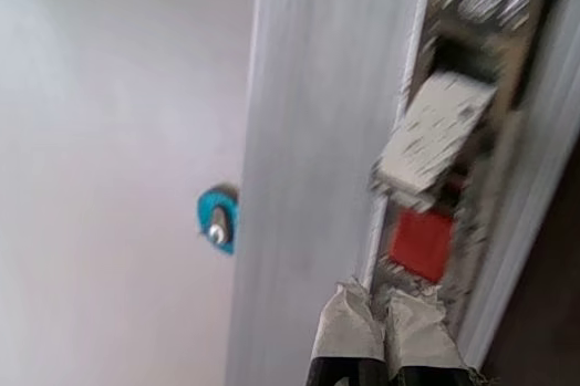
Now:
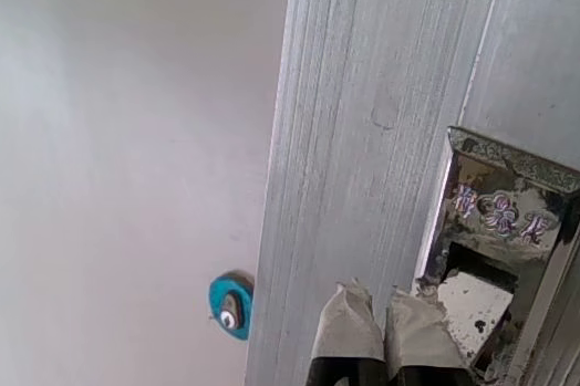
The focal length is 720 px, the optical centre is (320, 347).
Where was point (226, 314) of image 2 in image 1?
[215, 229]
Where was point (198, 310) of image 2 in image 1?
[186, 228]
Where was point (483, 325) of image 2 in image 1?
[463, 113]
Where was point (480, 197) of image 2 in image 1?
out of view
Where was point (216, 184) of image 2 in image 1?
[200, 92]
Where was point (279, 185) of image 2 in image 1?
[262, 4]
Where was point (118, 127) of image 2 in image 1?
[100, 39]
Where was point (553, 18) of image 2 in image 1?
out of view
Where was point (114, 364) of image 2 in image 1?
[103, 289]
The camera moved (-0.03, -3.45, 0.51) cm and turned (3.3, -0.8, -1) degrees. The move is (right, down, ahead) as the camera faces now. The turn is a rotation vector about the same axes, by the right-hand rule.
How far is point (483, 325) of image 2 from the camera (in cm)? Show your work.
Same point in image 1: (463, 113)
Lens distortion: small
Corrected for the turn = (463, 113) rotated by (-3.3, 0.8, 1) degrees = (475, 160)
Parallax in y = 160 - 325 = -165 px
Pixels from centre = 160 - 347 = -187 px
Depth = (focal length * move down - pixels from centre * move ahead) / parallax = (720 * (-3.45) - (-187) * 0.51) / (-165) = (-2484 - (-95.37)) / (-165) = -2388.63 / (-165) = 14.5 cm
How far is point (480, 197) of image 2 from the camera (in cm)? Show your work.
Same point in image 1: out of view, so can't triangulate
Estimated depth ~ 13.9 cm
